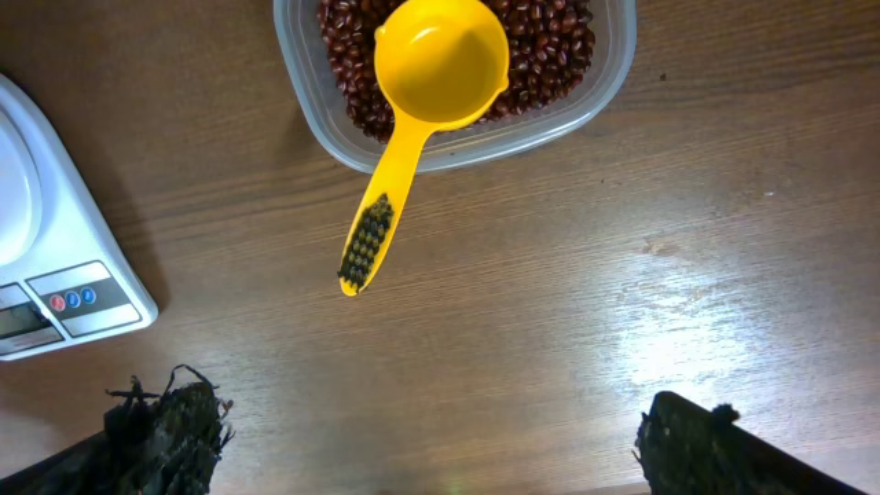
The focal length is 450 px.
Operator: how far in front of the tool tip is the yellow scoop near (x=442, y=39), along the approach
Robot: 0.170 m.
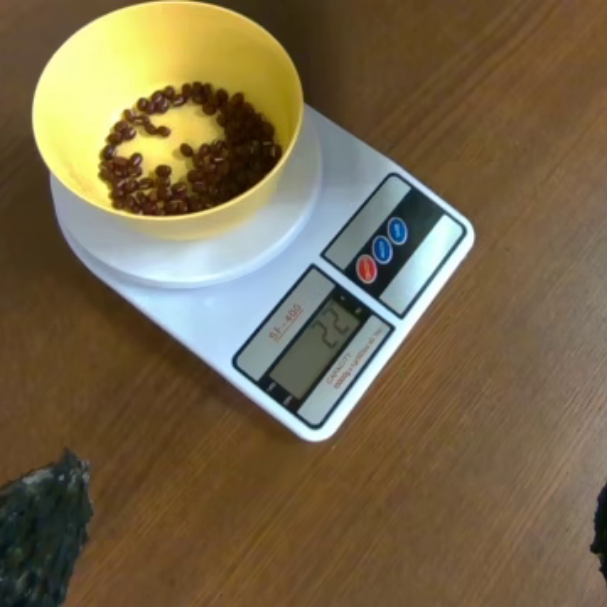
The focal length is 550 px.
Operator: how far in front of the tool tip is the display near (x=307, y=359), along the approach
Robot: 0.168 m.
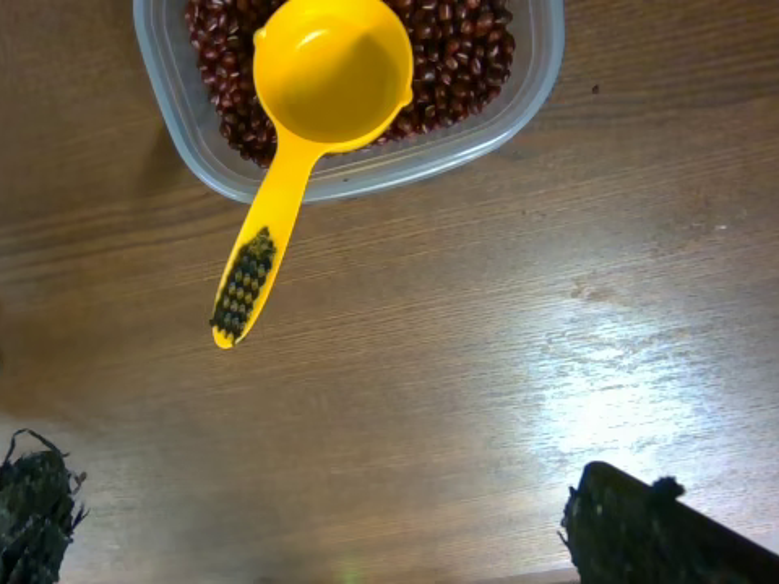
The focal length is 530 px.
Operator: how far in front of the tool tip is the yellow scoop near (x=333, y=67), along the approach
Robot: 0.168 m.
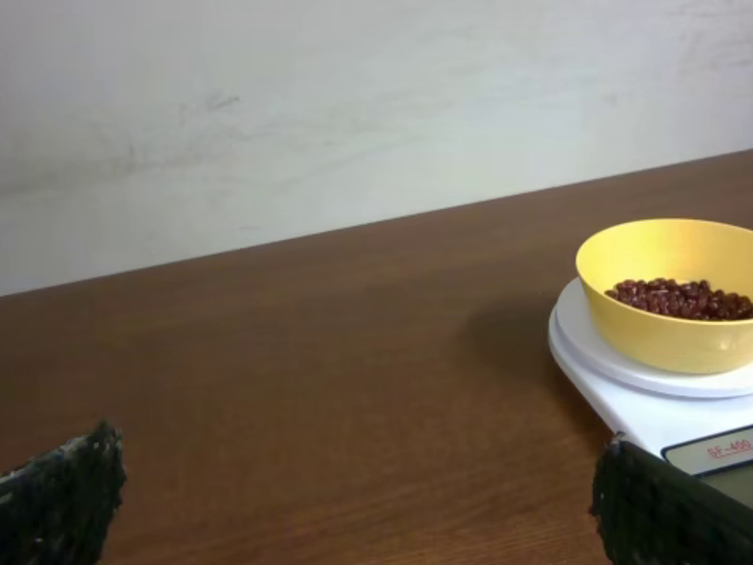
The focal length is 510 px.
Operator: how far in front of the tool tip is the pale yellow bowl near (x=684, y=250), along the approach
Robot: 0.263 m.
